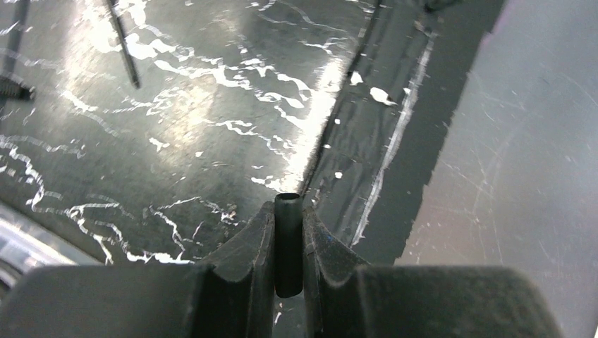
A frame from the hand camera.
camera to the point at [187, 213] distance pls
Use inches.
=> 10.7 inches.
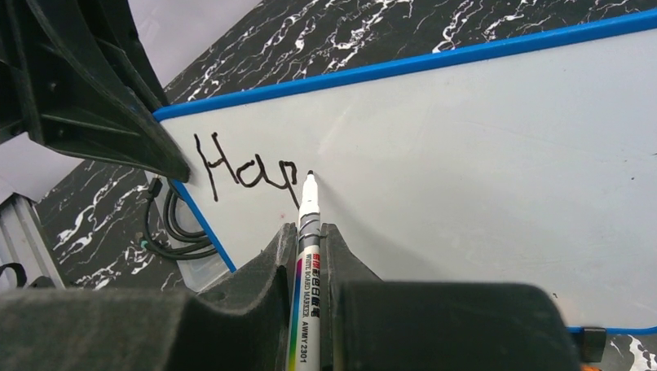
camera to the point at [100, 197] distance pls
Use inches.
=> 20.4 inches.
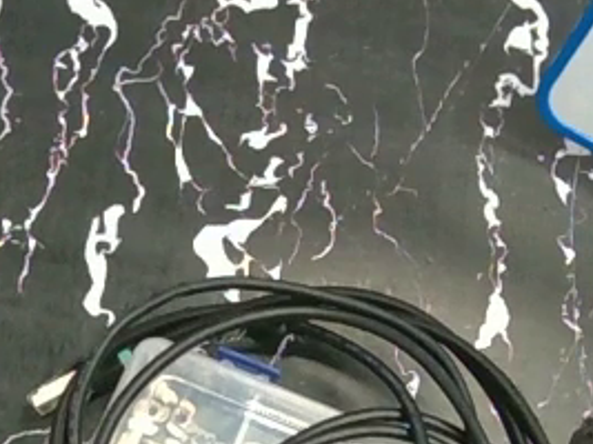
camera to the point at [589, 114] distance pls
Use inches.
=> 17.6 inches.
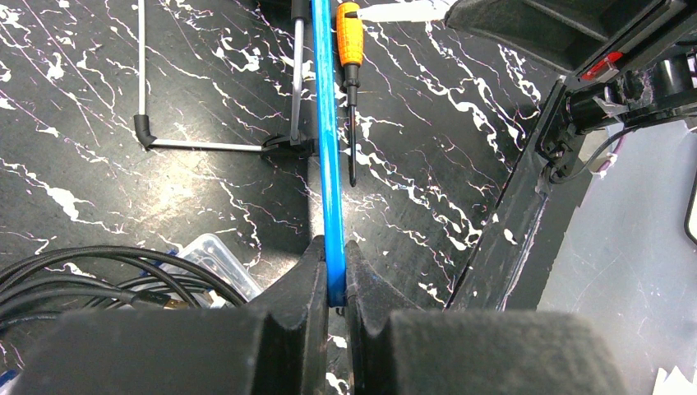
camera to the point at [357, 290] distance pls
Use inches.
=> 3.5 inches.
